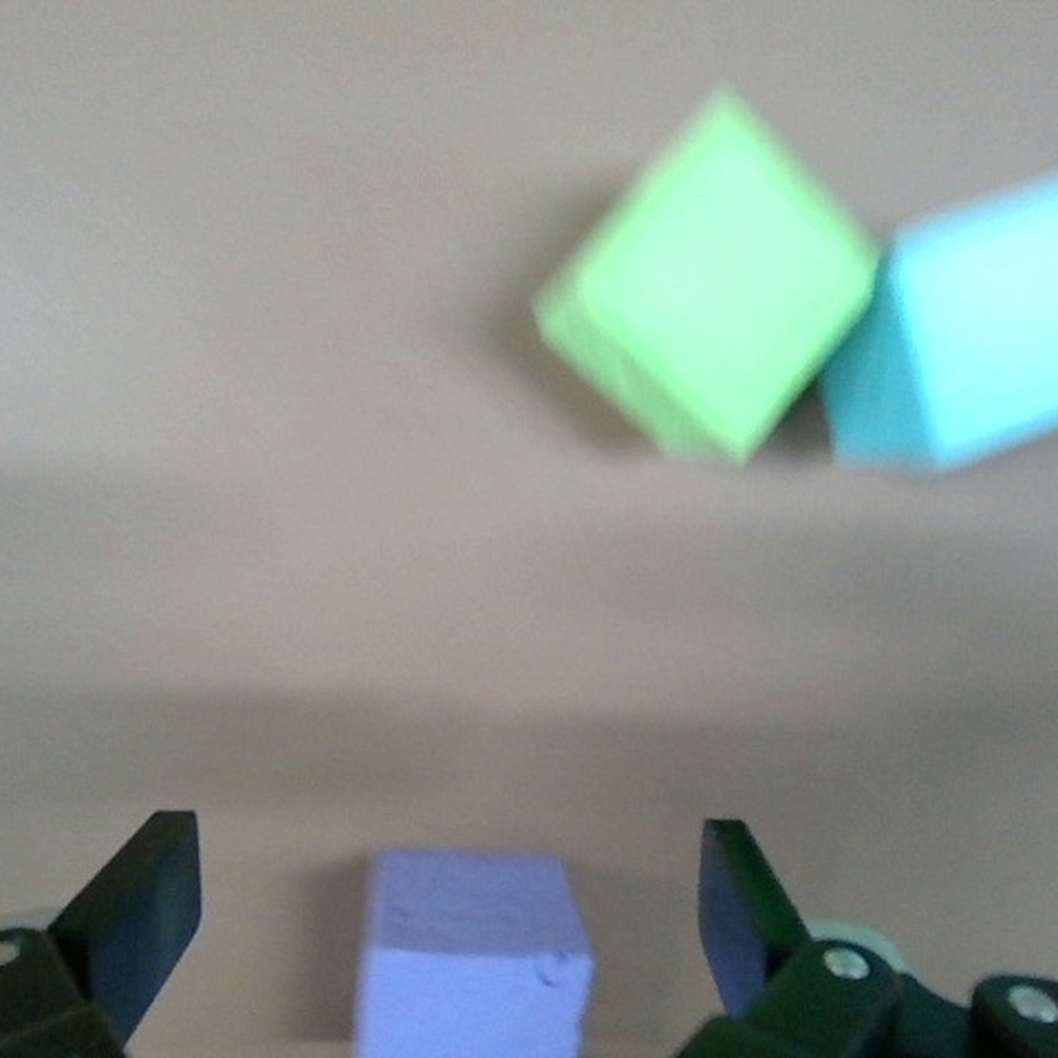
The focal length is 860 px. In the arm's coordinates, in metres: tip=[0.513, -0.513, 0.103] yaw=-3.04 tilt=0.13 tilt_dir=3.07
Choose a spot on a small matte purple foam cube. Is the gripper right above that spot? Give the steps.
Small matte purple foam cube: pixel (472, 953)
Going straight down, the gripper lands at: (429, 698)
Error right in the picture ≈ 0.008 m
Error up in the picture ≈ -0.052 m
Picture right, in the arm's axes = (cos(yaw), sin(yaw)) = (cos(-3.04), sin(-3.04)) = (-0.995, -0.101)
Picture up, in the arm's axes = (-sin(yaw), cos(yaw)) = (0.101, -0.995)
Move = error right × picture right + error up × picture up = 0.008 × (-0.995, -0.101) + (-0.052) × (0.101, -0.995) = (-0.013, 0.051) m
New position = tip + move = (0.513, -0.513) + (-0.013, 0.051) = (0.500, -0.462) m
Length of the move = √((-0.013)² + 0.051²) = 0.053 m
Lined up (within 0.02 m)? 0.053 ≥ 0.02, so no
